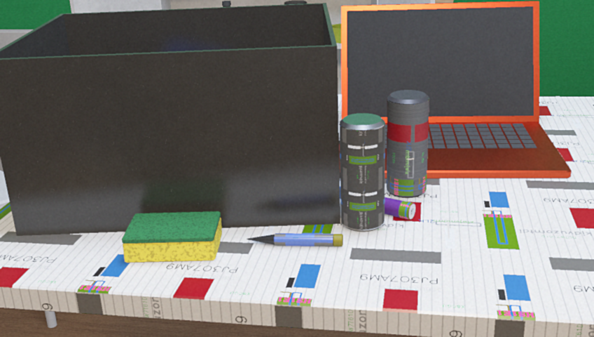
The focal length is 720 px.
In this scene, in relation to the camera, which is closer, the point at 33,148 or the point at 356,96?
the point at 33,148

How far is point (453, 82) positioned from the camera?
118.5cm

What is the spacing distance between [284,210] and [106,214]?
8.58 inches

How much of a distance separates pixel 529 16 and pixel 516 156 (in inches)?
11.02

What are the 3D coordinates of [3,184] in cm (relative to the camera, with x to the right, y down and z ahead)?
(-87.6, 4.7, 213.8)

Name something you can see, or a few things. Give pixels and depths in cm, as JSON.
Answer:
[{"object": "marker", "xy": [301, 239], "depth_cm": 82.3}, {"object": "can", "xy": [362, 171], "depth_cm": 82.5}, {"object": "sponge", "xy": [172, 237], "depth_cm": 79.7}]

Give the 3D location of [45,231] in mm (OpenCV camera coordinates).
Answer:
(-309, 77, 884)

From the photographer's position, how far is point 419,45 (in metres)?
1.19

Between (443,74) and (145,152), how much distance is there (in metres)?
0.56

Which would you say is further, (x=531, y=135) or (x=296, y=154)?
(x=531, y=135)

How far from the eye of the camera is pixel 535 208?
898 millimetres

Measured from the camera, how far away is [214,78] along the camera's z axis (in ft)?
2.67

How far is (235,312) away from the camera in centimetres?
73.6

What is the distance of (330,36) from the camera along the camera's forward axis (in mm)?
846

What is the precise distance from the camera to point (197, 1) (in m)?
2.55

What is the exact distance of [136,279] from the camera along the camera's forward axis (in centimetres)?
77.6

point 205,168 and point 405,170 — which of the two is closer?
point 205,168

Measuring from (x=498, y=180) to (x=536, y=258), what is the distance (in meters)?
0.22
